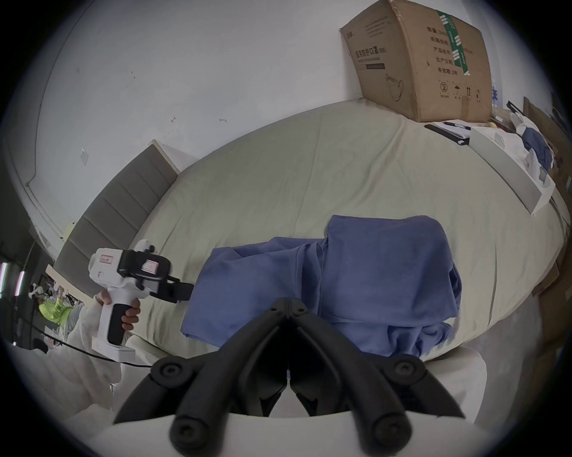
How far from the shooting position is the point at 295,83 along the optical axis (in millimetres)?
774

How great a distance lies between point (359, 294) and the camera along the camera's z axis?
16.1cm

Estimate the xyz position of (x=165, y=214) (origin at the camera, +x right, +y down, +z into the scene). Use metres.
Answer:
(-0.559, -0.066, 0.660)

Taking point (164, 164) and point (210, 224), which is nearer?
point (210, 224)

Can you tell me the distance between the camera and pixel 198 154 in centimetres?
112.7

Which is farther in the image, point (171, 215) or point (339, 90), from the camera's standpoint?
point (339, 90)

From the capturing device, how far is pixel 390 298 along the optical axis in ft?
0.491

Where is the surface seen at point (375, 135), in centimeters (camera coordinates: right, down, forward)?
(27.1, -28.2, 41.6)

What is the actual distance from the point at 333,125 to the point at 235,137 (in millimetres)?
763

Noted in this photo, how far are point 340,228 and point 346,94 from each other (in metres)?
1.063

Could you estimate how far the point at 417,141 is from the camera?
334 millimetres

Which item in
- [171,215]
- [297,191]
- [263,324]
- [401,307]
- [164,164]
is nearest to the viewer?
[263,324]

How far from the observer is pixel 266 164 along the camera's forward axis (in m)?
0.521

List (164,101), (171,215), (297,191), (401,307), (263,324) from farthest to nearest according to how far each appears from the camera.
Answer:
(164,101), (171,215), (297,191), (401,307), (263,324)

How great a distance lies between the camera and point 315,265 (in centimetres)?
20.8

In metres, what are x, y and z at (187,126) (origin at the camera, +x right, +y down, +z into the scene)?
(-0.711, -0.740, 0.949)

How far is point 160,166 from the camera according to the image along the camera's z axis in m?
1.011

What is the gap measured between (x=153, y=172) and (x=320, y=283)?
1334mm

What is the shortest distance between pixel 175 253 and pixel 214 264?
24.2 centimetres

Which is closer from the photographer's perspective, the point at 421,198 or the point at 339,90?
the point at 421,198

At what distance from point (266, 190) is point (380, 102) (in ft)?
2.571

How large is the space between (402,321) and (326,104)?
115.4 cm

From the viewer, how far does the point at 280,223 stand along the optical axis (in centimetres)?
32.1
